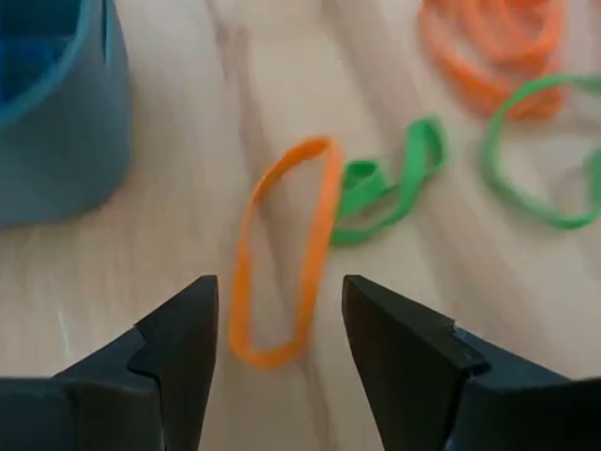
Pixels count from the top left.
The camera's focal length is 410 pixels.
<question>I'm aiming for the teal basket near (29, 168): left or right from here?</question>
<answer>left</answer>
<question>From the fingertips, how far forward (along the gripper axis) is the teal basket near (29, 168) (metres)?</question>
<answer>0.006 metres</answer>
